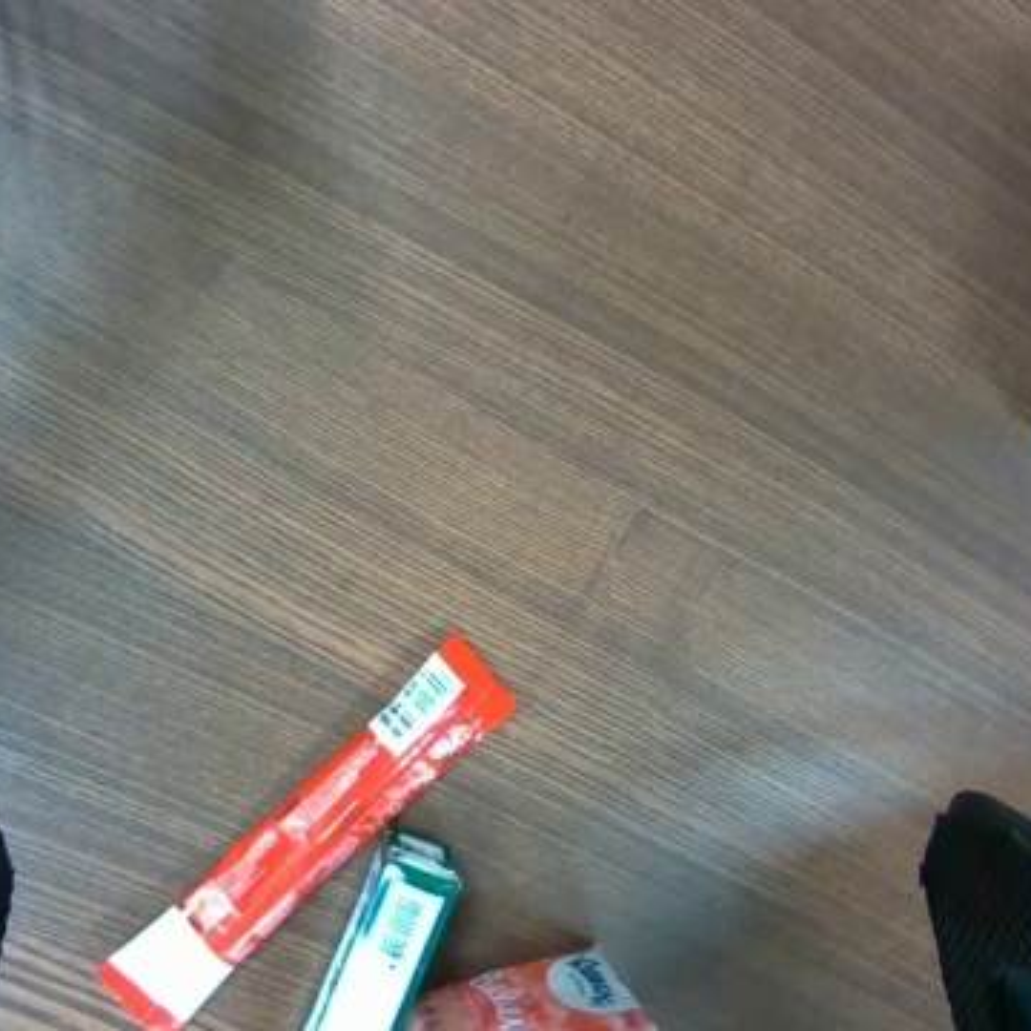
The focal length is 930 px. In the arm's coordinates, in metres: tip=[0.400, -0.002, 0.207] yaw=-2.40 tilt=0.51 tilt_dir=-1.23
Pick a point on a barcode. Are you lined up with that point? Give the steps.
Barcode: at (402, 920)
Going straight down, the gripper lands at: (326, 626)
Gap right in the image ≈ 0.021 m
Gap up in the image ≈ -0.086 m
Image right, in the arm's axes = (cos(yaw), sin(yaw)) = (cos(-2.40), sin(-2.40)) = (-0.737, -0.675)
Image up, in the arm's axes = (-sin(yaw), cos(yaw)) = (0.675, -0.737)
Move = gap right × image right + gap up × image up = 0.021 × (-0.737, -0.675) + (-0.086) × (0.675, -0.737) = (-0.074, 0.049) m
Target = tip + move = (0.400, -0.002) + (-0.074, 0.049) = (0.326, 0.047) m
Length of the move = √((-0.074)² + 0.049²) = 0.089 m
Lined up (within 0.02 m)? 0.089 ≥ 0.02, so no
